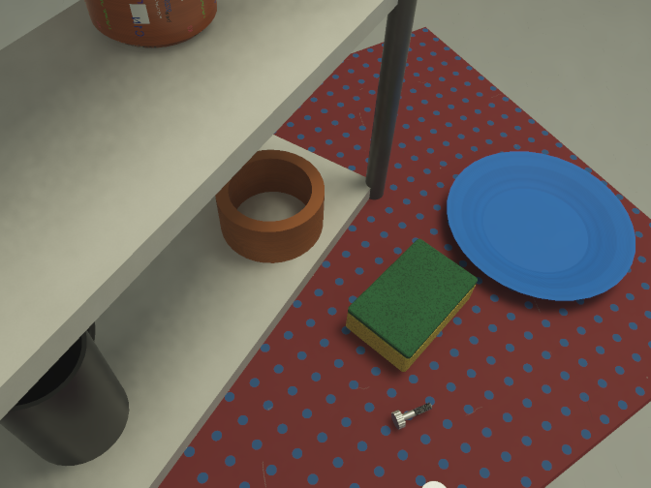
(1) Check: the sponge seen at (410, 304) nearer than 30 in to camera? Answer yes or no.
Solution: yes
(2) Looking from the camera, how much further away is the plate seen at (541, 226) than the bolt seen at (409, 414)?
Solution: 5.0 in
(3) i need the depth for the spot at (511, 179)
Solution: 25.0 in
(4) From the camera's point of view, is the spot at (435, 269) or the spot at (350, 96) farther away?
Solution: the spot at (350, 96)
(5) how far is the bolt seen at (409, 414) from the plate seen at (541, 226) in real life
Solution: 10.1 in
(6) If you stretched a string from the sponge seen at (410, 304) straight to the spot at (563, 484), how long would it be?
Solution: 30.2 in
